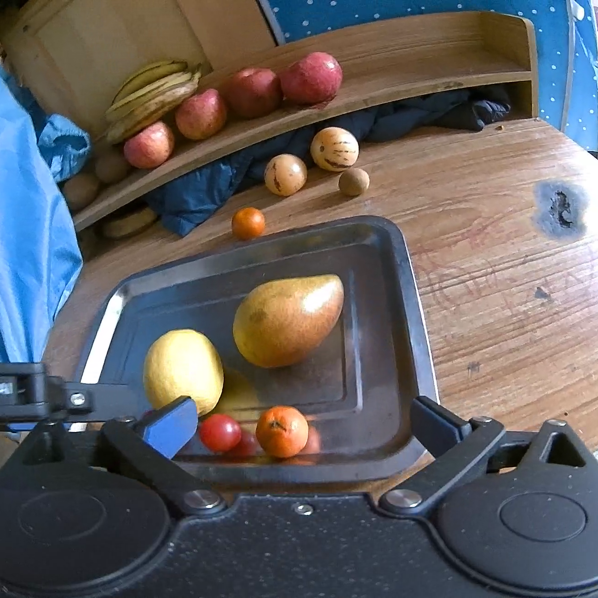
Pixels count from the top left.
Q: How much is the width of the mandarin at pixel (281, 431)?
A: 0.030m
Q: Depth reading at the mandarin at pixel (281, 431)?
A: 0.176m
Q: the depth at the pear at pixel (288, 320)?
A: 0.193m
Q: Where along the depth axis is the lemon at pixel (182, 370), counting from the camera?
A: 0.198m
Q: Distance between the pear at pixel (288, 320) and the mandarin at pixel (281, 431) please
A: 0.062m
